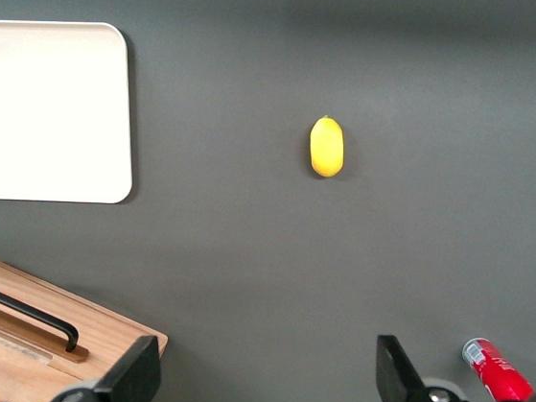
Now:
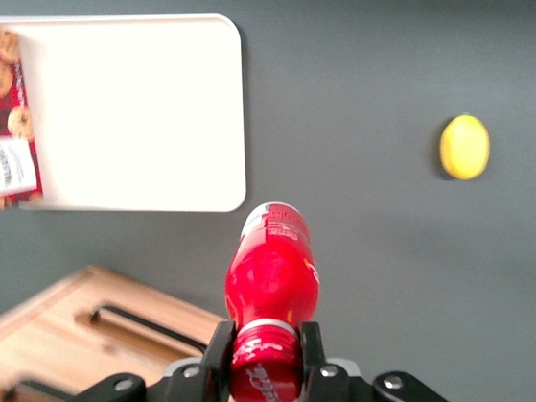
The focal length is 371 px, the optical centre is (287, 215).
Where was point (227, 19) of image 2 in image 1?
[114, 27]
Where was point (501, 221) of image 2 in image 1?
[370, 218]
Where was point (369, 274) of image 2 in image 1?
[251, 269]
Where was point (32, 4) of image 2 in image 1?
out of view
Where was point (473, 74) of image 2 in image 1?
[336, 83]
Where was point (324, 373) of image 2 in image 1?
on the gripper
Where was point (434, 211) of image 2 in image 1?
[309, 208]
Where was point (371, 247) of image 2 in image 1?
[251, 241]
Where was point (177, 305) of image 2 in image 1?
[66, 296]
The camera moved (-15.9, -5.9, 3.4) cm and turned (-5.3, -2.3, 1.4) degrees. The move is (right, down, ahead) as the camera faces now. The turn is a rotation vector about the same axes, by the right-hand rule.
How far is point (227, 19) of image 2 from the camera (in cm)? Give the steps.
Match in image 1: (114, 27)
Lens distortion: small
Corrected for the turn = (114, 27) rotated by (5.3, 2.3, -1.4) degrees = (118, -10)
Shift in x = 118 - 227 = -109 px
Pixels from centre = 118 - 287 = -169 px
Depth = (focal length · move right - pixels from centre · move ahead) / shift = (371 · (-15.9) - (-169) · 3.4) / (-109) = (-5898.9 - (-574.6)) / (-109) = -5324.3 / (-109) = 48.8 cm
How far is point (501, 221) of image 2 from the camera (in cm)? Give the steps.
Match in image 1: (370, 218)
Lens distortion: small
Corrected for the turn = (370, 218) rotated by (5.3, 2.3, -1.4) degrees = (386, 181)
Shift in x = 386 - 501 = -115 px
Pixels from centre = 386 - 287 = 99 px
Depth = (focal length · move right - pixels from centre · move ahead) / shift = (371 · (-15.9) - 99 · 3.4) / (-115) = (-5898.9 - 336.6) / (-115) = -6235.5 / (-115) = 54.2 cm
